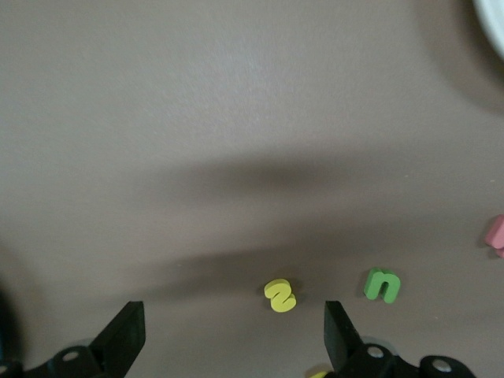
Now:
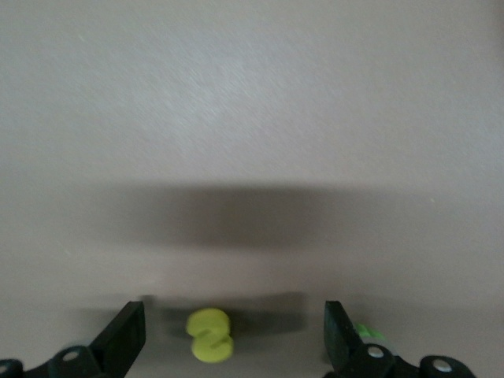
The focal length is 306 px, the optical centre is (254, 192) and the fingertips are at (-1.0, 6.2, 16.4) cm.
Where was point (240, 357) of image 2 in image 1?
[301, 304]
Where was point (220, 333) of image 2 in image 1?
[286, 293]
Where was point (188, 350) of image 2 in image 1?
[268, 307]
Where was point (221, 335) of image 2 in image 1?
[288, 294]
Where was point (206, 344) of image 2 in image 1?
[279, 301]
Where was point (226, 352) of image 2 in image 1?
[292, 303]
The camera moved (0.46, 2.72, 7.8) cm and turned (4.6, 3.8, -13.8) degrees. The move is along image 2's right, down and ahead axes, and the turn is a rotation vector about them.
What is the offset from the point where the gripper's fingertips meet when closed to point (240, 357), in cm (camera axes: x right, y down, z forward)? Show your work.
Same point in image 1: (301, 304)
Lens distortion: small
Corrected for the turn = (301, 304) rotated by (-4.6, -3.8, 13.8) degrees = (250, 338)
Shift in y = 338 - 357 = -19 px
Pixels from centre = 338 - 192 = 146 px
Depth = (focal length * move down - pixels from centre * move ahead) / shift = (306 * 2.72 - 146 * 7.8) / (-19) = (832.32 - 1138.8) / (-19) = -306.48 / (-19) = 16.1 cm
Right of the camera = (x - centre x) * depth / focal length = (240 - 254) * 16.1 / 306 = -0.7 cm
Down from the camera = (y - centre y) * depth / focal length = (357 - 192) * 16.1 / 306 = 8.7 cm
Offset = (right, down, depth) - fingertips = (-0.7, 8.7, 16.1) - (-1.0, 6.2, 16.4) = (0.3, 2.5, -0.3) cm
Is that point where the fingertips would close? no
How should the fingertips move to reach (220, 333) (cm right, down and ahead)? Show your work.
Same point in image 1: (286, 293)
Lens distortion: small, but the shift is too small to rely on once the turn is undone
Estimated depth: about 14.8 cm
Right of the camera = (x - centre x) * depth / focal length = (220 - 254) * 14.8 / 306 = -1.6 cm
Down from the camera = (y - centre y) * depth / focal length = (333 - 192) * 14.8 / 306 = 6.8 cm
Offset = (right, down, depth) - fingertips = (-1.6, 6.8, 14.8) - (-1.0, 6.2, 16.4) = (-0.6, 0.6, -1.6) cm
Is that point where the fingertips would close? yes
